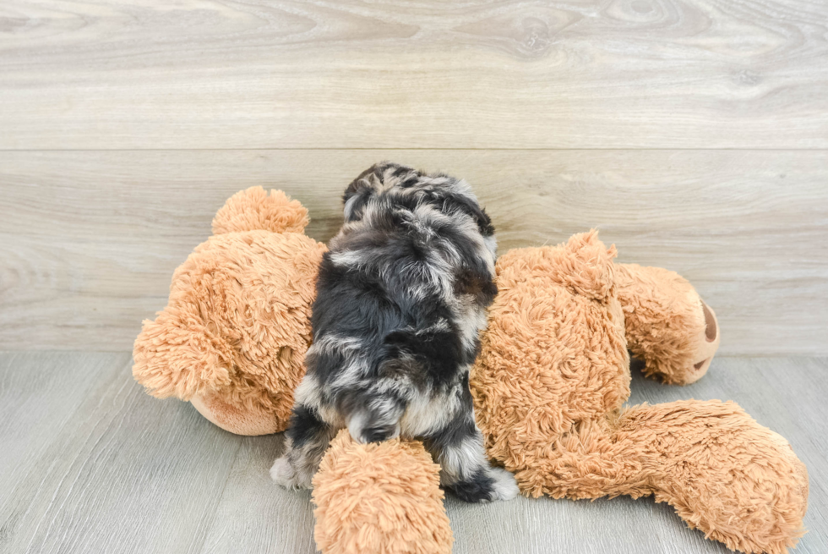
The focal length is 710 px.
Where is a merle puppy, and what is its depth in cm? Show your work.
Position in the image: (400, 331)
Opposite edges: (389, 437), (415, 171)
Apparent span = √((415 - 389)² + (437 - 171)²) = 267 px
True span ≈ 22.2 cm
Depth = focal length · true span / apparent span = 710 · 22.2 / 267 = 59.0 cm
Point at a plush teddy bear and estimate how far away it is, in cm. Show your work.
Position in the image: (237, 317)
Opposite edges: (205, 417), (278, 190)
Apparent span = √((278 - 205)² + (417 - 190)²) = 238 px
True span ≈ 21.5 cm
Depth = focal length · true span / apparent span = 710 · 21.5 / 238 = 64.1 cm
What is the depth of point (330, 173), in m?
0.762
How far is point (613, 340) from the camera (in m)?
0.645
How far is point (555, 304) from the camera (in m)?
0.638
